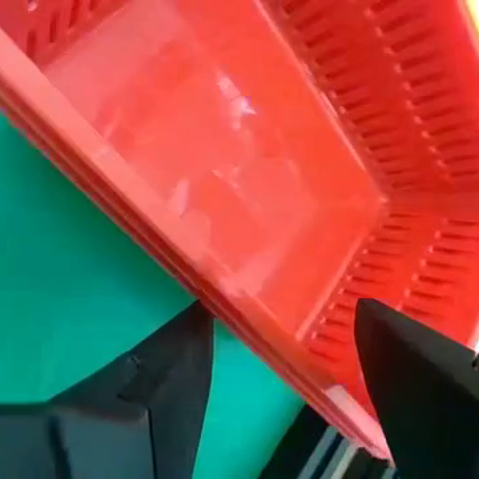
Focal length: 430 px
Question: From the end effector's own viewpoint, up or down to point at the red baskets at 216,147? Format: JSON
Answer: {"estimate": "up"}

Question: Would the gripper have to move left or right to meet the red baskets at 216,147? Format: JSON
Answer: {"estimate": "left"}

Question: What's the distance to the red baskets at 216,147 from the camera position (m)? Format: JSON
Answer: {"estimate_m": 0.161}

